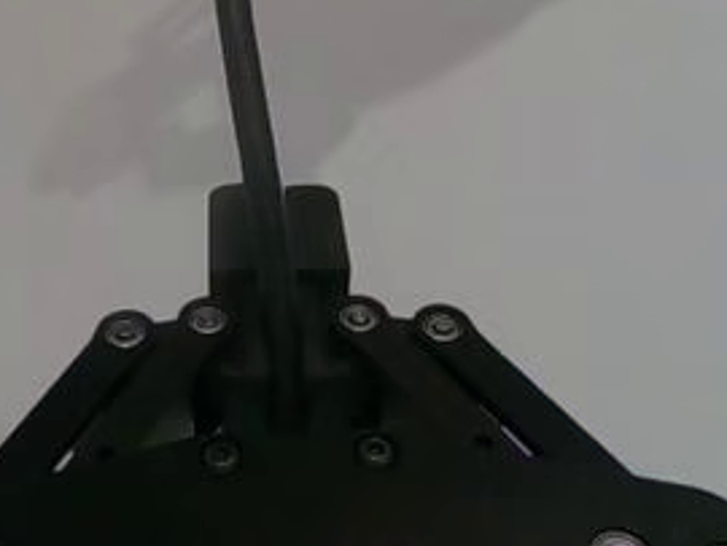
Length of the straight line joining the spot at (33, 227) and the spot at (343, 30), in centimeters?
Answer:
Around 12.5cm.
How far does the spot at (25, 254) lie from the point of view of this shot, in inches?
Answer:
It's 13.9in away.
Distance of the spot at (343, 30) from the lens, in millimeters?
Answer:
It's 332mm away.
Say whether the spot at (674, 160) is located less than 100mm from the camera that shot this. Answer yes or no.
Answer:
No.
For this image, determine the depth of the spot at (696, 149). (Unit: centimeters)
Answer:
The spot at (696, 149) sits about 28.0cm away.
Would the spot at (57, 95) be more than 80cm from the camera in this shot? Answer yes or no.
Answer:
No.
